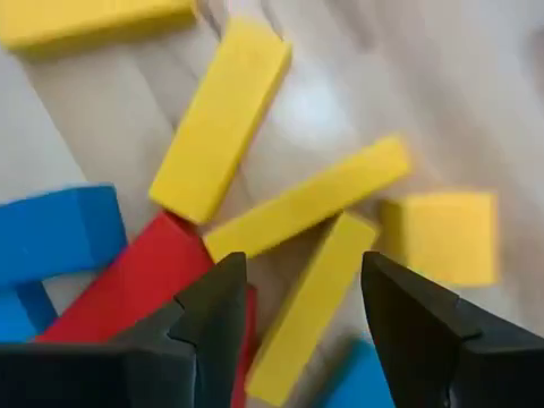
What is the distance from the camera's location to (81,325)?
0.145m

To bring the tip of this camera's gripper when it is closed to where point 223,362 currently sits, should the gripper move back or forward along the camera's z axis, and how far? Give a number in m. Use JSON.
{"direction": "back", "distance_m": 0.031}

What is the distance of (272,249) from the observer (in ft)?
0.506

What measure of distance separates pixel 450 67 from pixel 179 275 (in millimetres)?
134

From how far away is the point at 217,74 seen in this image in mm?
132

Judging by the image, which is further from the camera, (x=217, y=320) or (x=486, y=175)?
(x=486, y=175)

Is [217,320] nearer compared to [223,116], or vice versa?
[217,320]

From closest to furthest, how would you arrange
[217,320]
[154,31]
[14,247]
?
1. [217,320]
2. [14,247]
3. [154,31]

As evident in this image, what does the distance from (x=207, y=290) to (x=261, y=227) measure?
4.9cm

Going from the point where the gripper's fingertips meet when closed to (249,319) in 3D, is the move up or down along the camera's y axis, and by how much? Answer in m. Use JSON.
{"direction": "down", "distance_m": 0.028}

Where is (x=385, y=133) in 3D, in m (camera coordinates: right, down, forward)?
(0.046, -0.028, 0.148)

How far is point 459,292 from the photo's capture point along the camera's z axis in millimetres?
152

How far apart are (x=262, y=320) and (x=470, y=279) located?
0.082 meters

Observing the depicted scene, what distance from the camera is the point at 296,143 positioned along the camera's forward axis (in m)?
0.150

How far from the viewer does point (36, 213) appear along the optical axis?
0.127m

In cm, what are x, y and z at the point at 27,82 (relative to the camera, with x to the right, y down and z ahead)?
(-10.4, -5.2, 15.4)

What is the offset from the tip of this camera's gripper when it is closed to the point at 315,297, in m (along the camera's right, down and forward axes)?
(0.006, 0.013, 0.019)

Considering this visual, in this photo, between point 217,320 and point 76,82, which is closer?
point 217,320

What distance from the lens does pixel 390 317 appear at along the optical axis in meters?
0.083

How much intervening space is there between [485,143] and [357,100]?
54mm

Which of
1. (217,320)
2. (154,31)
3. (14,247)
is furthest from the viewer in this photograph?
(154,31)

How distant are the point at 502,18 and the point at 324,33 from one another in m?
0.069

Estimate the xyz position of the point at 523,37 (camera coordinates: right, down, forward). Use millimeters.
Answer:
(97, -64, 142)

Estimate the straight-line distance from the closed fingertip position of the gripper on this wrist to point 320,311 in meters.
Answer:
0.027

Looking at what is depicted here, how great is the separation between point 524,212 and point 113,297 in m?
0.167

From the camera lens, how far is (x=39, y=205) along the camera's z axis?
127 millimetres

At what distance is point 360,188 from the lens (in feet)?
0.399
